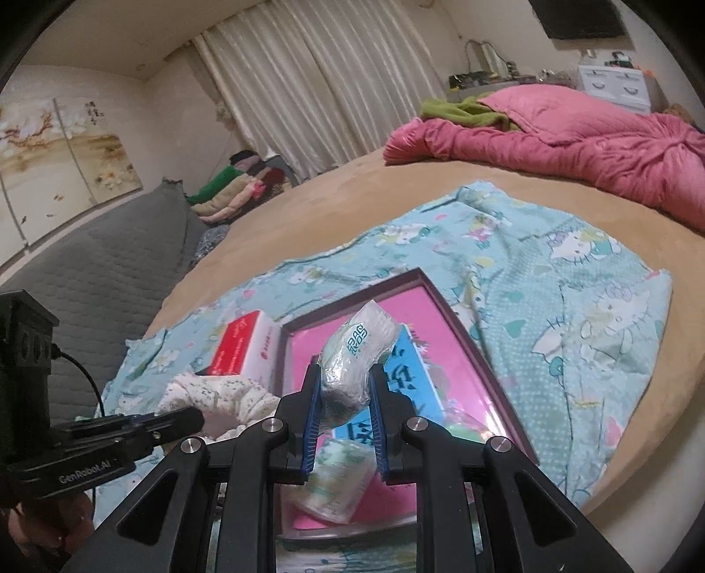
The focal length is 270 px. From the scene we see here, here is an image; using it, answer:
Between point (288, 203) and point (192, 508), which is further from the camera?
point (288, 203)

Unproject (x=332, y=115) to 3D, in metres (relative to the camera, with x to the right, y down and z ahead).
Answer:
(-0.151, -1.919, 2.322)

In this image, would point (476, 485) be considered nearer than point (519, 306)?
Yes

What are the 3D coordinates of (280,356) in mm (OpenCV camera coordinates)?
(-94, 76, 368)

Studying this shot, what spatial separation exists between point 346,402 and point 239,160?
2.737 metres

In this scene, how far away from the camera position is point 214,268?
101.3 centimetres

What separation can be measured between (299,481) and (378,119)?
3.108m

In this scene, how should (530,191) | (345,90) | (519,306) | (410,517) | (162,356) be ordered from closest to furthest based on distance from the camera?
(410,517) → (519,306) → (530,191) → (162,356) → (345,90)

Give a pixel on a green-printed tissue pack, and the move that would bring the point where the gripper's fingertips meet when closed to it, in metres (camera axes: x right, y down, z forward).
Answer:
[353, 357], offset (0.001, -0.013, -0.015)

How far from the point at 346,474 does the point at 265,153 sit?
2917 millimetres

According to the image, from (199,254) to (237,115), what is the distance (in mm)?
1767

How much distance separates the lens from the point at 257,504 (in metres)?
0.046

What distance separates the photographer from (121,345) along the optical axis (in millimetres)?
745

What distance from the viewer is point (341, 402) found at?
0.106 m

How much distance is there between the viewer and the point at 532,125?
55.0 cm

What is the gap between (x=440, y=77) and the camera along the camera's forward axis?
216.9 cm

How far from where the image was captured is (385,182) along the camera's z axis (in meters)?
0.915

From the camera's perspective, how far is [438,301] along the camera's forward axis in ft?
1.111
